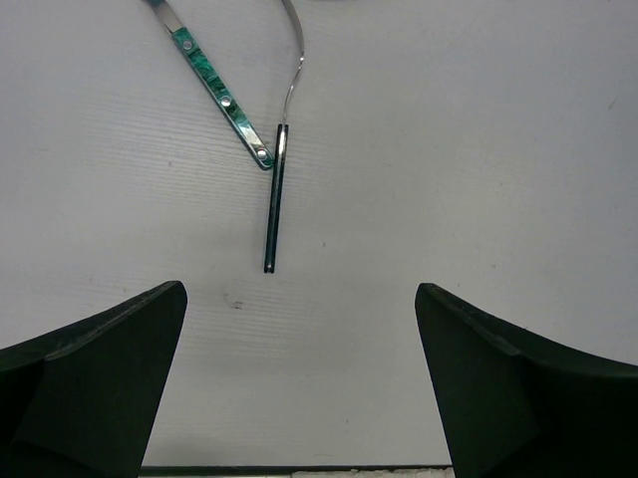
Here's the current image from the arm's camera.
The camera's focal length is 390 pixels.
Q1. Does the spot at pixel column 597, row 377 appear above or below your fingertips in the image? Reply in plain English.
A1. The spot at pixel column 597, row 377 appears below the fingertips in the image.

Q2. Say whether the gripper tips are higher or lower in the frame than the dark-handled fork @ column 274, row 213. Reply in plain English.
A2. In the frame, the gripper tips appear lower than the dark-handled fork @ column 274, row 213.

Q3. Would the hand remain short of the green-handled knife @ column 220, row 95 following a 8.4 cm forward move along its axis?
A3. Yes

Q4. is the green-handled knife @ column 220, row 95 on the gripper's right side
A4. No

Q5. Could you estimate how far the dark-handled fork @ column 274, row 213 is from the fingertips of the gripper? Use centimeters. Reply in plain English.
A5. About 16 cm from the dark-handled fork @ column 274, row 213.

